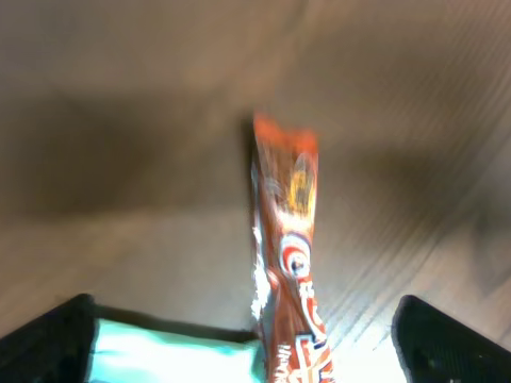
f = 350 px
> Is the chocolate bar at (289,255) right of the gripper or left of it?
right
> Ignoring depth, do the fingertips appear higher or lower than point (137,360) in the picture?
higher
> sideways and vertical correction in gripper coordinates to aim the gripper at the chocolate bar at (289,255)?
3.4 cm right, 8.1 cm down
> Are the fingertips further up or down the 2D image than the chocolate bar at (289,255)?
down
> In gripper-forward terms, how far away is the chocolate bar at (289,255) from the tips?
~13.5 cm
